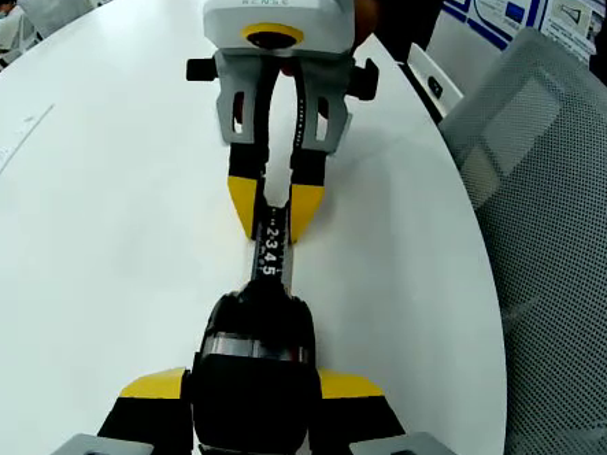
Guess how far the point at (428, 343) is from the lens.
18.4 centimeters.
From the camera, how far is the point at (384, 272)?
21.2 centimeters.
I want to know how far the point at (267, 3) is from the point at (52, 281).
24.5 centimeters.
